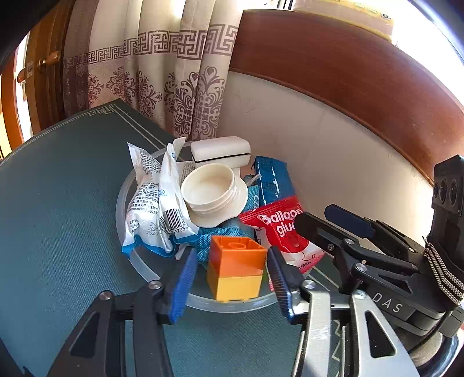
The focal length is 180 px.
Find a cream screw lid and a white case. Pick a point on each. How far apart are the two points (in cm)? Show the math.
Cream screw lid: pixel (211, 191), depth ~ 16.1 cm
White case: pixel (220, 150), depth ~ 18.0 cm
Difference across the image ~ 4.4 cm
Depth difference = 18.0 - 16.1 = 1.9 cm
Total distance = sqrt(difference across the image**2 + depth difference**2) = sqrt(4.4**2 + 1.9**2) = 4.8 cm
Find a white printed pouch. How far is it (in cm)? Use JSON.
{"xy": [154, 203], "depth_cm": 12.4}
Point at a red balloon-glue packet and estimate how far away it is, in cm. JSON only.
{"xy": [278, 229], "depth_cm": 14.1}
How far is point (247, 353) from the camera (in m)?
0.117
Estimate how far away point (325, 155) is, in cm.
20.4
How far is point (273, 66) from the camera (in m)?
0.176
